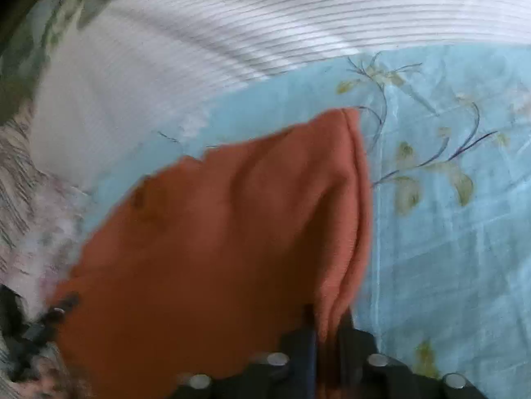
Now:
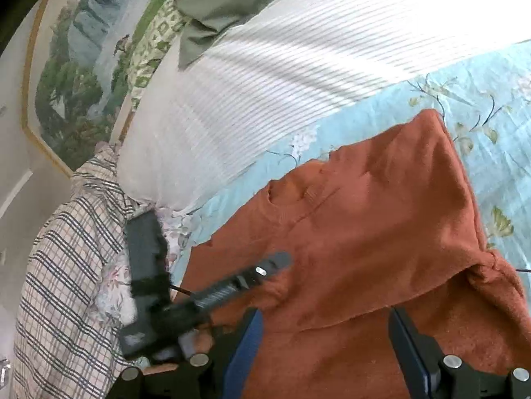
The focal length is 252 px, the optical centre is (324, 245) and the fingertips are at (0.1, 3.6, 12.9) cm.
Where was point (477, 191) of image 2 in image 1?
[402, 295]
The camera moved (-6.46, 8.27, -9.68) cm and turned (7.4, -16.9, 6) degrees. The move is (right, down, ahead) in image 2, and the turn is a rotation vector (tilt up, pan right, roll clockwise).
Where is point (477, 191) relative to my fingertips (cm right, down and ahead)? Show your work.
Match in image 1: (402, 295)
Lens distortion: too large to triangulate
Depth ≈ 19.2 cm
Right of the camera ≈ 13.8 cm
Down from the camera ≈ -4.9 cm
From the fingertips = (right, down, depth) − fingertips = (13.8, -4.9, 19.2) − (0.1, 3.6, 12.9) = (13.7, -8.5, 6.3) cm
Is that point where the fingertips would close? no
